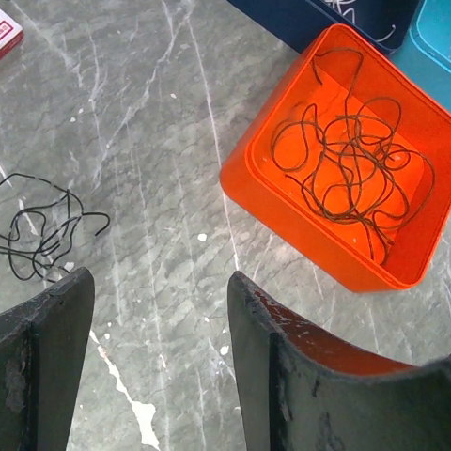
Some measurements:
Need the left-right offset of the dark blue bin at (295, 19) wrt the fingertips. (in inches) Number only. Positive means right.

+4.6

How far ahead along the tool axis is the dark blue bin from the TCP (inches)? Number only.

12.6

